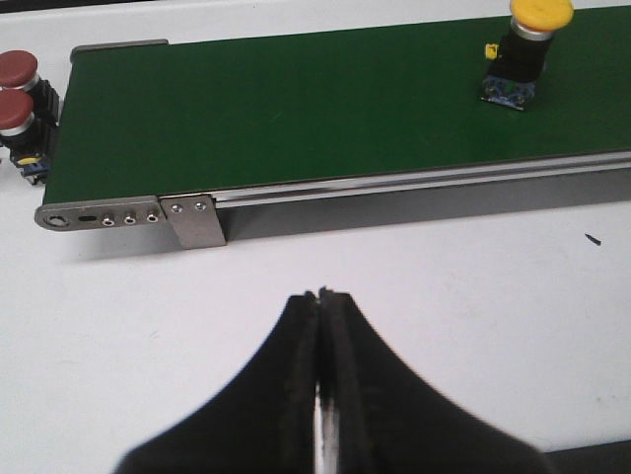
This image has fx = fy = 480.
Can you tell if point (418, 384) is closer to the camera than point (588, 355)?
Yep.
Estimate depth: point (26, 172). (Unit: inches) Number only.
15.3
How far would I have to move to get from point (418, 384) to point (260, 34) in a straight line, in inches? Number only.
19.3
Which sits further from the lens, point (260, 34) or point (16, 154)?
point (260, 34)
